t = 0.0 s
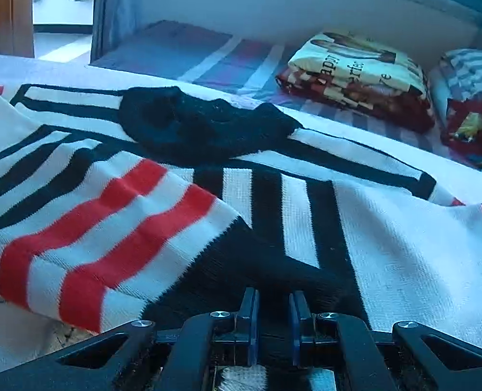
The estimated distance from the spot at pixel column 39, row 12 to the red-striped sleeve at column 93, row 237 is 409.4 cm.
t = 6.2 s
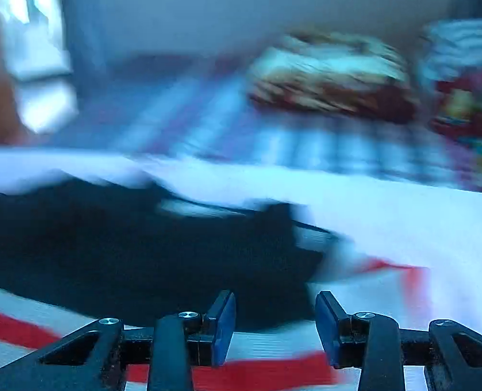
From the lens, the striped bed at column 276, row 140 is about 88.3 cm away.
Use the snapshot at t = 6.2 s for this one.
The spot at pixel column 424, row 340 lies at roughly 7.6 cm from the camera.
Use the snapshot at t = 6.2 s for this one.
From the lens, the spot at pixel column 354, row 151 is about 82.7 cm away.
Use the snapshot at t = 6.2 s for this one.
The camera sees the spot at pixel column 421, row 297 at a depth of 17.2 cm.
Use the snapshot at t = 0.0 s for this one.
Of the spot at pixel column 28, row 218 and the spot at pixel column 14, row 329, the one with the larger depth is the spot at pixel column 28, row 218.
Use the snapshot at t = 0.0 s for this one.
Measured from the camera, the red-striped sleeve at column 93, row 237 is 17.6 cm away.
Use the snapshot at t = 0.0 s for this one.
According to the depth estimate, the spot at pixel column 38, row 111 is 28.5 cm from the camera.
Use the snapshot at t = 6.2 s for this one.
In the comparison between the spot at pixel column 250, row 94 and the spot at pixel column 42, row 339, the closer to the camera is the spot at pixel column 42, row 339.
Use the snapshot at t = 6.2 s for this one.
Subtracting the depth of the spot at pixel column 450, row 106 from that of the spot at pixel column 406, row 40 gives 46.5 cm.
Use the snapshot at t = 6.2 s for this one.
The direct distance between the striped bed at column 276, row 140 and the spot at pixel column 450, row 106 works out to 55.2 cm.
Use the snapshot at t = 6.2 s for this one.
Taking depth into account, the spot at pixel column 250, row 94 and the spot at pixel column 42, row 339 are 97.4 cm apart.
